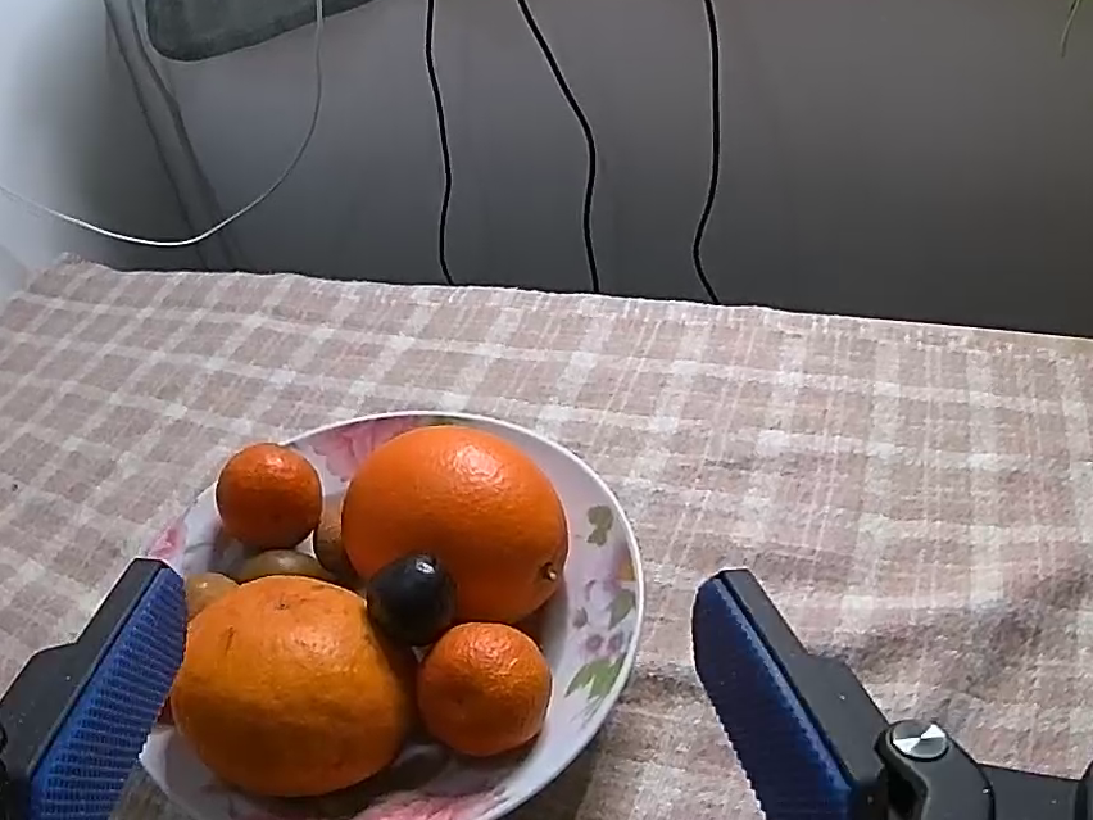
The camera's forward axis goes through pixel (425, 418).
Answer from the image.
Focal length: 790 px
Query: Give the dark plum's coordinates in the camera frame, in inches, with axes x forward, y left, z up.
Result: (8.2, 0.2, -2.5)
